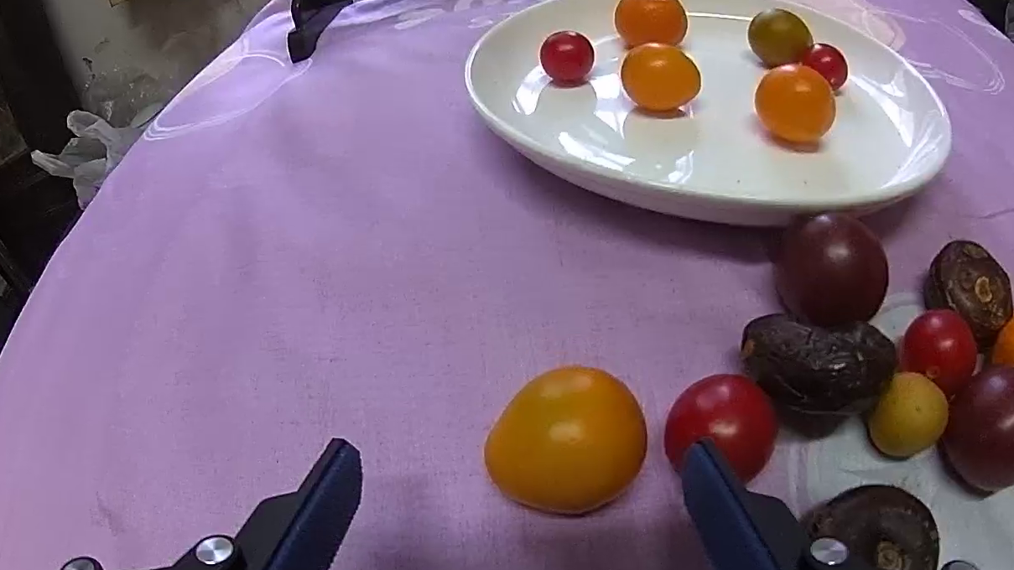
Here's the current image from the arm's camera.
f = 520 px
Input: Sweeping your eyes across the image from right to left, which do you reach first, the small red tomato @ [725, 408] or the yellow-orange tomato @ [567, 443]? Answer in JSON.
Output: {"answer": "the small red tomato"}
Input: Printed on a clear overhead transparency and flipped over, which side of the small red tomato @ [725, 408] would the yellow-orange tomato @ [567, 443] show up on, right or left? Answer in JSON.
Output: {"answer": "right"}
